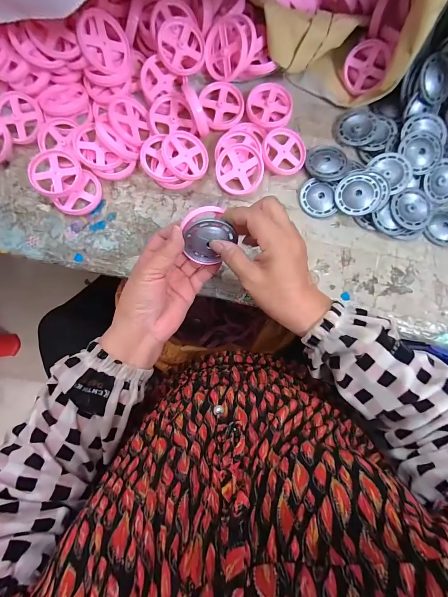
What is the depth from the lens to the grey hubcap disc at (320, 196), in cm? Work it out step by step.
Opposite edges: (314, 178), (314, 218)
Actual size across the view ≈ 5.5 cm
Apparent size = 218 - 178 = 40 px
Focal length ≈ 280 px
Distance from the camera = focal length · actual size / apparent size = 280 · 5.5 / 40 = 38.5 cm
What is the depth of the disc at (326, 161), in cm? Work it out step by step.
Opposite edges: (304, 164), (347, 164)
Actual size across the view ≈ 6.0 cm
Apparent size = 347 - 304 = 43 px
Distance from the camera = focal length · actual size / apparent size = 280 · 6.0 / 43 = 39.1 cm
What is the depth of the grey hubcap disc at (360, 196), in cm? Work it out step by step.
Opposite edges: (334, 193), (381, 193)
Actual size across the view ≈ 6.2 cm
Apparent size = 381 - 334 = 47 px
Distance from the camera = focal length · actual size / apparent size = 280 · 6.2 / 47 = 36.9 cm
